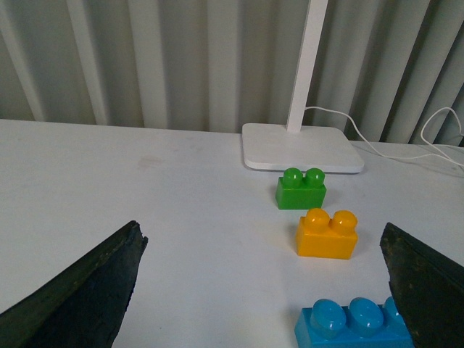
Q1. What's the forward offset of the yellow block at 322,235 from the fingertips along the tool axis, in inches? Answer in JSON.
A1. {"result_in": 6.8}

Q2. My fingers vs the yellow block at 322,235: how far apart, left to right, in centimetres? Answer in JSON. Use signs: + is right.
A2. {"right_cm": 9.4}

